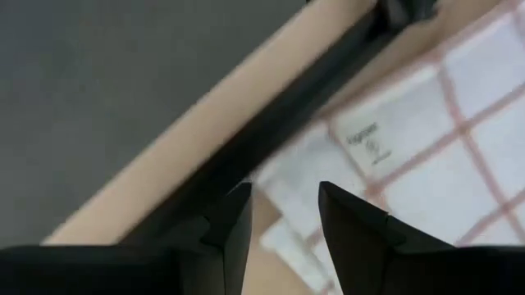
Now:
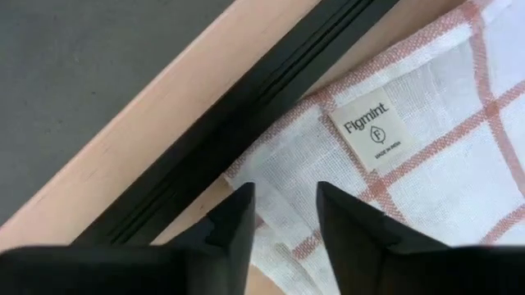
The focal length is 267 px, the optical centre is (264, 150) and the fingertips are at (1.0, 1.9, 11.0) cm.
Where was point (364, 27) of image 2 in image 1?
[356, 68]
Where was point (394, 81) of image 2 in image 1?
[382, 107]
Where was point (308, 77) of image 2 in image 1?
[315, 106]
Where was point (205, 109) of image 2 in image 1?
[236, 130]
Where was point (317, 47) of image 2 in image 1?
[320, 85]
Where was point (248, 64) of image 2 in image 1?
[271, 96]
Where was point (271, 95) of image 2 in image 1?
[289, 117]
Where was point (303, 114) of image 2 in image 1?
[312, 133]
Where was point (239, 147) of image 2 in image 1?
[261, 157]
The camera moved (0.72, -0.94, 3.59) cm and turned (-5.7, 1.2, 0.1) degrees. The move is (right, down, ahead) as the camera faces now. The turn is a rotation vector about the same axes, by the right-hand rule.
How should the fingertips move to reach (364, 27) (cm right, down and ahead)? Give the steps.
In image 1: (356, 68)
Lens distortion: small
Without the rotation = (356, 68) rotated by (5.7, -1.2, -0.1) degrees = (353, 38)
Shift in x = 353 - 364 = -11 px
Pixels from centre = 353 - 264 = 89 px
Depth = (focal length * move right - pixels from centre * move ahead) / shift = (267 * 0.72 - 89 * 3.59) / (-11) = (192.24 - 319.51) / (-11) = -127.27 / (-11) = 11.6 cm
Right of the camera = (x - centre x) * depth / focal length = (364 - 264) * 11.6 / 267 = 4.3 cm
Down from the camera = (y - centre y) * depth / focal length = (27 - 150) * 11.6 / 267 = -5.3 cm
From the fingertips = (right, down, depth) - fingertips = (4.3, -5.3, 11.6) - (1.0, 1.9, 11.0) = (3.3, -7.2, 0.6) cm
Between the fingers? no
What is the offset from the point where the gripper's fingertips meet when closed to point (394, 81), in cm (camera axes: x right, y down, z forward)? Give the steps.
In image 1: (382, 107)
Lens distortion: small
Without the rotation = (382, 107) rotated by (5.7, -1.2, -0.1) degrees = (378, 80)
Shift in x = 378 - 394 = -16 px
Pixels from centre = 378 - 264 = 114 px
Depth = (focal length * move right - pixels from centre * move ahead) / shift = (267 * 0.72 - 114 * 3.59) / (-16) = (192.24 - 409.26) / (-16) = -217.02 / (-16) = 13.6 cm
Right of the camera = (x - centre x) * depth / focal length = (394 - 264) * 13.6 / 267 = 6.6 cm
Down from the camera = (y - centre y) * depth / focal length = (81 - 150) * 13.6 / 267 = -3.5 cm
From the fingertips = (right, down, depth) - fingertips = (6.6, -3.5, 13.6) - (1.0, 1.9, 11.0) = (5.6, -5.4, 2.6) cm
Between the fingers? no
